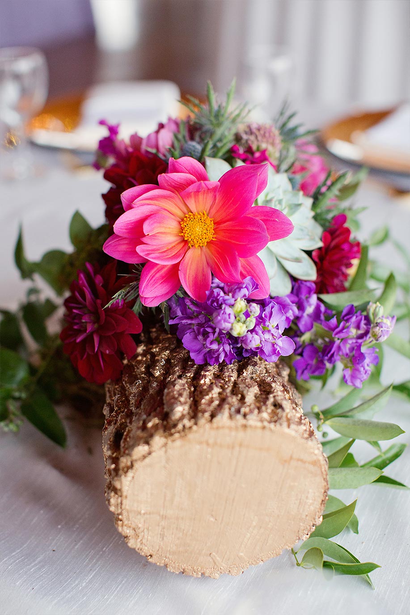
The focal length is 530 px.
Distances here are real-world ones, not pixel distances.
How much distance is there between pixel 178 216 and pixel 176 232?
0.01 meters

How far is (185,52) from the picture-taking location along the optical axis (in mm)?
3521

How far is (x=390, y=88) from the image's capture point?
2.43 metres

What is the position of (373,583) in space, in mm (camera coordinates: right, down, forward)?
(144, 237, 455)

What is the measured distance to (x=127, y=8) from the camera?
3.90 m

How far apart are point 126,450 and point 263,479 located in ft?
0.35

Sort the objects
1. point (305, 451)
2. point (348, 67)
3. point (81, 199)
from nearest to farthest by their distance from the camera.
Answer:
1. point (305, 451)
2. point (81, 199)
3. point (348, 67)

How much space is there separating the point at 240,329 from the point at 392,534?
0.26 m

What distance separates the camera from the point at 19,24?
8.90ft

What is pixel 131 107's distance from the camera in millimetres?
1117

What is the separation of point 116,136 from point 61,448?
14.7 inches

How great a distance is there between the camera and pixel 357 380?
19.7 inches

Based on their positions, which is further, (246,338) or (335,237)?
(335,237)

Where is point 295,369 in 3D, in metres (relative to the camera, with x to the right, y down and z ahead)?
(0.10, 0.07, 0.57)

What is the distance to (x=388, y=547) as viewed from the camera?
1.59ft

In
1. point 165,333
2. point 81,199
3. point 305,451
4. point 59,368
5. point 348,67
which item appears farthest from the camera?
point 348,67

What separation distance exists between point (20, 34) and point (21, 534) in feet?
9.44

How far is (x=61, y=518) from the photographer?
0.52 m

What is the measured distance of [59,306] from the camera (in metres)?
0.77

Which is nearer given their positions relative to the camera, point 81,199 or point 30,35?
point 81,199

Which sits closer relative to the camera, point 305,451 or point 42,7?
point 305,451

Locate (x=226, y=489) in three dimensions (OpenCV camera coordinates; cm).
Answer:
(2, 14, 41)

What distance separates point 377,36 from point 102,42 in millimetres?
1997
